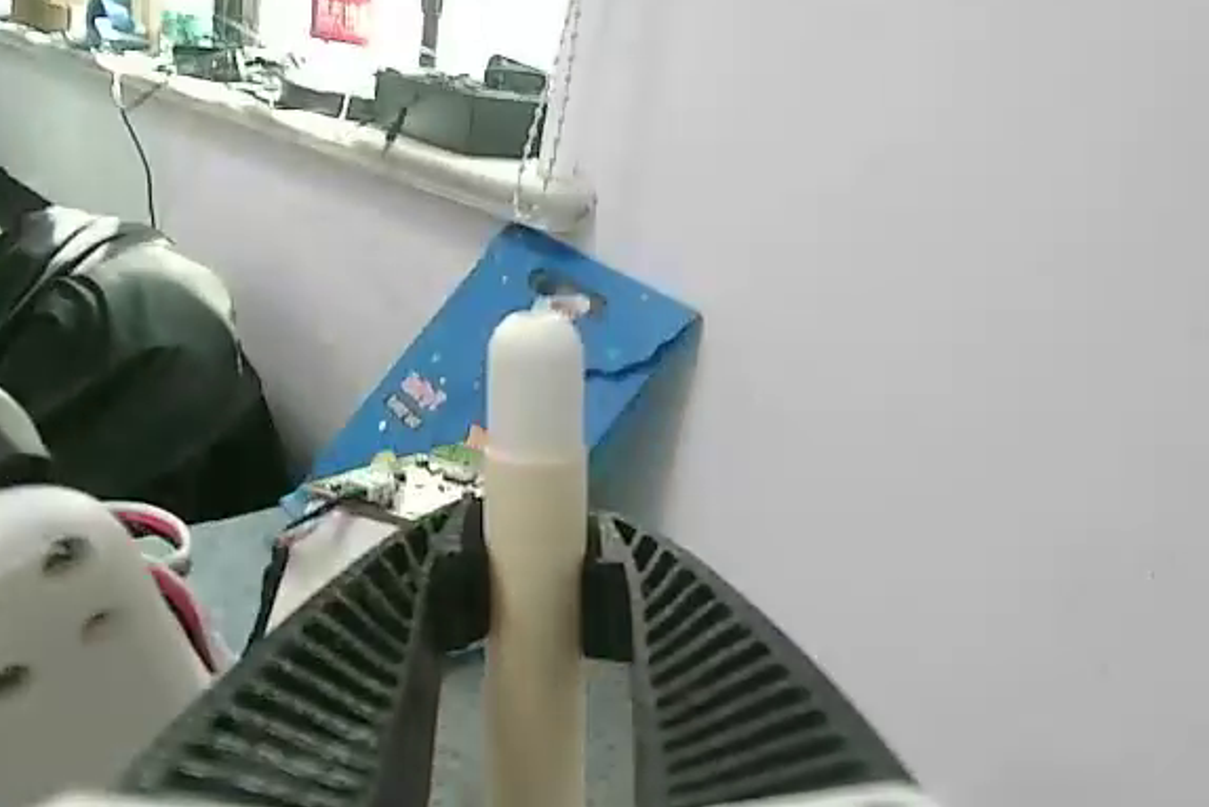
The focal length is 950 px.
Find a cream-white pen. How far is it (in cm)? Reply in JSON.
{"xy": [536, 365], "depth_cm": 11.8}
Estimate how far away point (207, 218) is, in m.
0.991
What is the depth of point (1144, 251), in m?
0.406
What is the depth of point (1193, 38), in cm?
38.8
